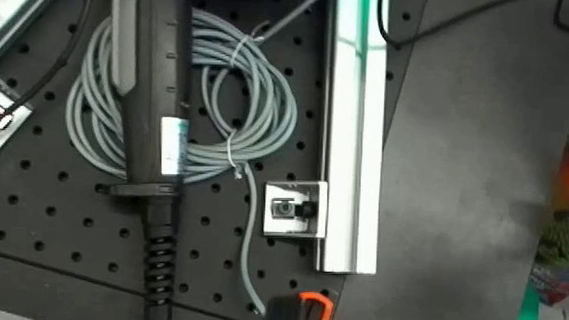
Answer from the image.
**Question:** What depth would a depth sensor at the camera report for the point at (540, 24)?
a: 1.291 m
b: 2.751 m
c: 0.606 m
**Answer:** c

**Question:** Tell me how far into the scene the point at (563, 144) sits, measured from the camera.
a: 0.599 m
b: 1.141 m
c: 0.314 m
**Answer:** a

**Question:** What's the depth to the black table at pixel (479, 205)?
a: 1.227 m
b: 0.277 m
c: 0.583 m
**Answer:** c

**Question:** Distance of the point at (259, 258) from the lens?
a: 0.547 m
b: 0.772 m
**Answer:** a

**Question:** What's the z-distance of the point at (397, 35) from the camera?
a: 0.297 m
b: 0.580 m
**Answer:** b

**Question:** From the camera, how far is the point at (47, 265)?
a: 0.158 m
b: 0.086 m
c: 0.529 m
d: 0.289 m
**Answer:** c

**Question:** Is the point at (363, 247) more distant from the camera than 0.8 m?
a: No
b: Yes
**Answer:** a

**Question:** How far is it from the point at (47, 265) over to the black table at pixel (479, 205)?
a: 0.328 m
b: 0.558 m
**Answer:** a

